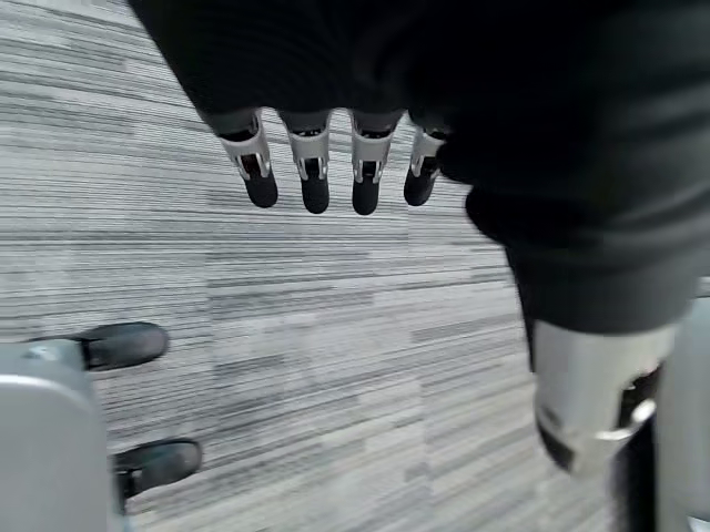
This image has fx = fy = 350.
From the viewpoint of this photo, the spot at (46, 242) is 50.4 centimeters away.
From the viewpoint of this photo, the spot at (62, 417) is 18.7 centimeters away.
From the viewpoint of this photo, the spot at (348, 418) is 73.3 centimeters away.
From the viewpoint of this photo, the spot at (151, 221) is 56.9 centimeters away.
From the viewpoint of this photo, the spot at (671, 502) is 107.1 centimeters away.
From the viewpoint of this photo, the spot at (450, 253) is 89.3 centimeters away.
